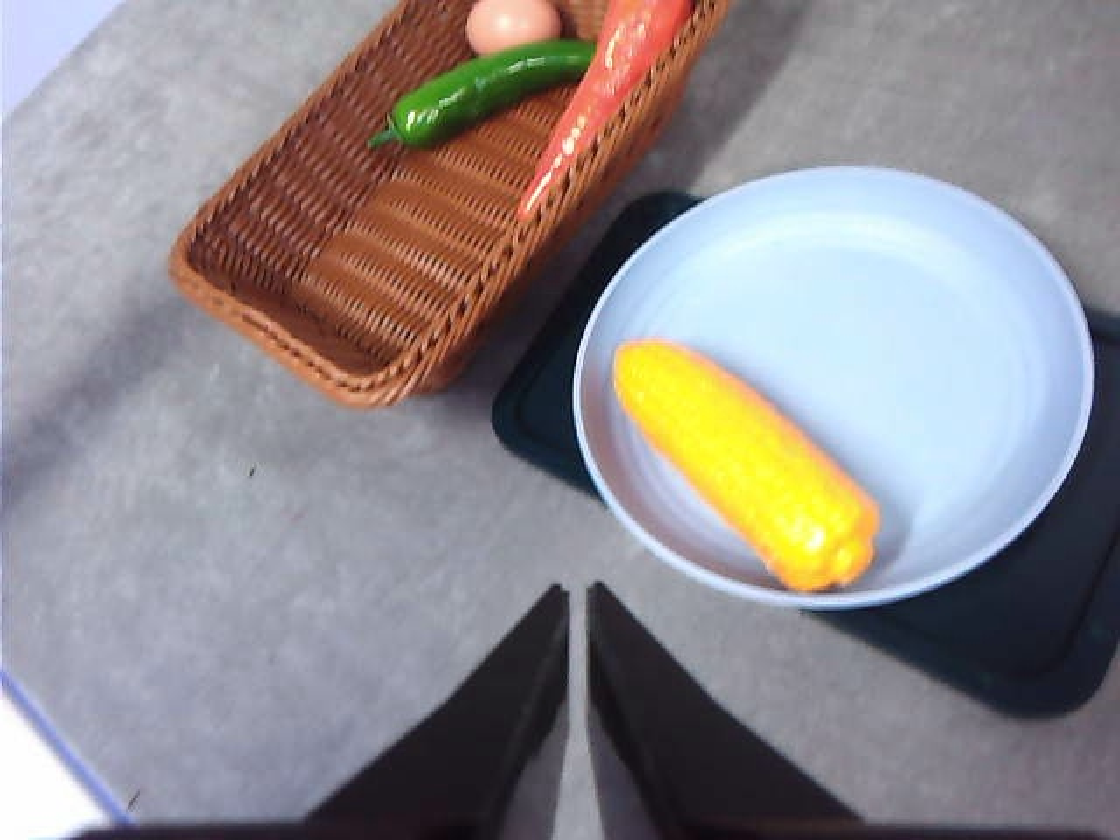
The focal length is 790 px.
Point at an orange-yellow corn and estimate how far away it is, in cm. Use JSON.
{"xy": [779, 490], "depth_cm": 28.1}
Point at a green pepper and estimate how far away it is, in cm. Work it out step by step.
Location: (483, 86)
Opposite edges: (370, 140), (583, 42)
Apparent size = √((583 − 370)² + (140 − 42)²) = 234 px
Real size ≈ 13.9 cm
Depth = focal length × real size / apparent size = 790 × 13.9 / 234 = 46.9 cm
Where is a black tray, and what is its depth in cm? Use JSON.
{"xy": [1021, 634], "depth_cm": 27.9}
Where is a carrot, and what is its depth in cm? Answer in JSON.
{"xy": [639, 27], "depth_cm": 39.5}
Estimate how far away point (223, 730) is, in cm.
35.3
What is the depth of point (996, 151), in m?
0.38
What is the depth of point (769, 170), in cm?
41.6
